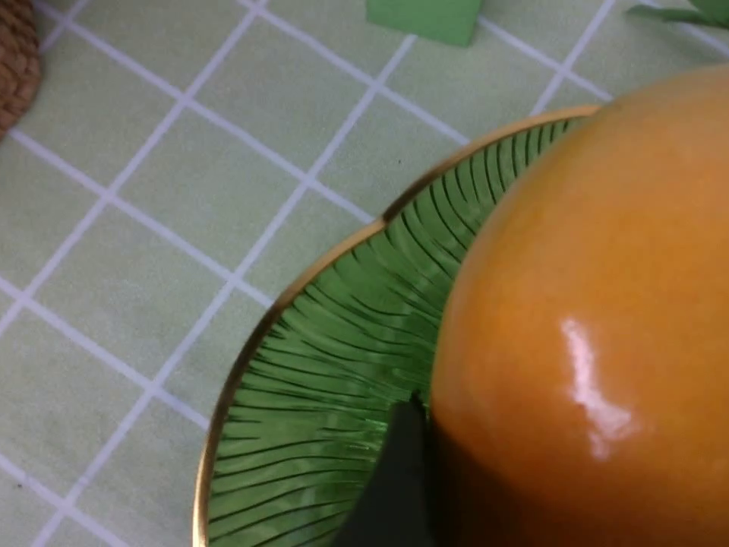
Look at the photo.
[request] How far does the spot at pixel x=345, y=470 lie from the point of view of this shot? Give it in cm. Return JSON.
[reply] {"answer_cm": 19.3}
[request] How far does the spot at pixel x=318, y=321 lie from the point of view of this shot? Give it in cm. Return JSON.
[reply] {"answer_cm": 18.2}
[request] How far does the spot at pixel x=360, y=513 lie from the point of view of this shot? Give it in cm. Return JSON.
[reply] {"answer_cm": 8.4}
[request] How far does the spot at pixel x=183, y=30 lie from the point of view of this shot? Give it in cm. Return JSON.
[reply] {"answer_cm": 23.1}
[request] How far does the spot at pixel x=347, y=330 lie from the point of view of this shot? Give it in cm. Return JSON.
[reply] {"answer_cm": 19.2}
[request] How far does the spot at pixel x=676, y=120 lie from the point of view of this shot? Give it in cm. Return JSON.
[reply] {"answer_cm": 9.7}
